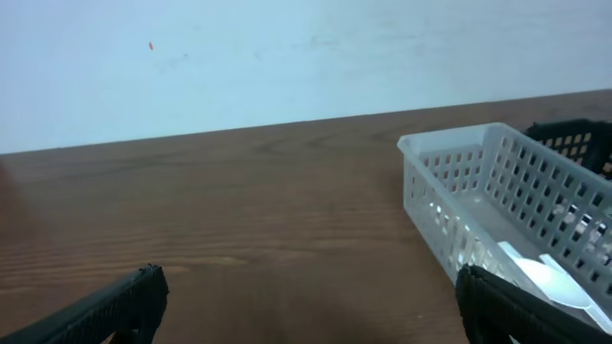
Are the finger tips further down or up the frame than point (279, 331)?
The finger tips are further up in the frame.
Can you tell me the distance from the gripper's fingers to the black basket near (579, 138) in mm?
It's 417 mm.
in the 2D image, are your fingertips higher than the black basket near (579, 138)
No.
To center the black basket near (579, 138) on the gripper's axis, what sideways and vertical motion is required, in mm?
It's 315 mm to the right and 49 mm down in the gripper's frame.
